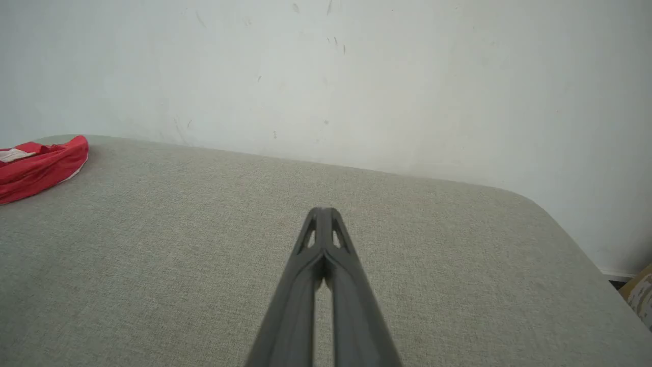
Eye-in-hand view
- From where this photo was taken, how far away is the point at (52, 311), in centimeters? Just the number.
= 21.3
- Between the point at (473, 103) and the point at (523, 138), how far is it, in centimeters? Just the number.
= 14.0
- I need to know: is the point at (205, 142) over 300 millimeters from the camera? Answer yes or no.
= yes
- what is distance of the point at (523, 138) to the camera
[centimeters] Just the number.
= 52.4
